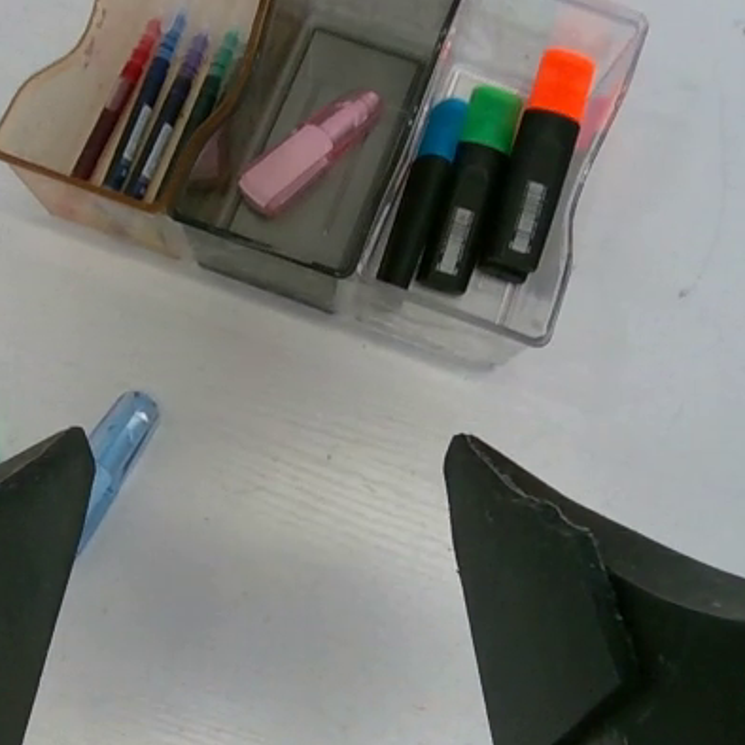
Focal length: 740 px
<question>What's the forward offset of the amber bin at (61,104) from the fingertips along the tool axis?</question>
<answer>~23 centimetres</answer>
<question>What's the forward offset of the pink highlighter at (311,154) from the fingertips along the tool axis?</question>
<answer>~22 centimetres</answer>
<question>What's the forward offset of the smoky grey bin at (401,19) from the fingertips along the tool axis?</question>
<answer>~29 centimetres</answer>
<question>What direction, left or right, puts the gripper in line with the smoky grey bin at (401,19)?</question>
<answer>right</answer>
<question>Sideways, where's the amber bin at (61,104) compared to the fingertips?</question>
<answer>left 10 centimetres</answer>
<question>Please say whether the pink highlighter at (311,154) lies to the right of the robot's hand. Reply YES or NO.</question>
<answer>YES</answer>
